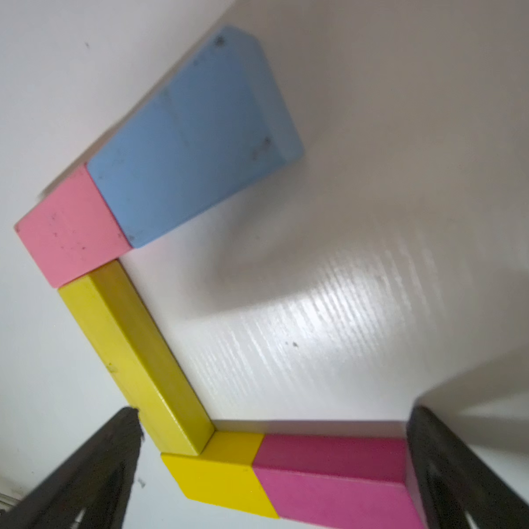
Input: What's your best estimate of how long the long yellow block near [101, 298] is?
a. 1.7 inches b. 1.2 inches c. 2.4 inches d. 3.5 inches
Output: d
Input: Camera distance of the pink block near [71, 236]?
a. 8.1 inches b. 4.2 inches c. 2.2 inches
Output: b
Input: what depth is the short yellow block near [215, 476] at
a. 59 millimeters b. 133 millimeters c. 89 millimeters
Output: b
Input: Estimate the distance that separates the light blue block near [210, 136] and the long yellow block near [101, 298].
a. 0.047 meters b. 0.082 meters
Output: b
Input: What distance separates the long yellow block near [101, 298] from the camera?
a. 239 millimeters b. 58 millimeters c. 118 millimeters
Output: c
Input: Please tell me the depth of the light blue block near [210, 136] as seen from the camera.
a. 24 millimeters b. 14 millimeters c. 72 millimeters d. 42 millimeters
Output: c
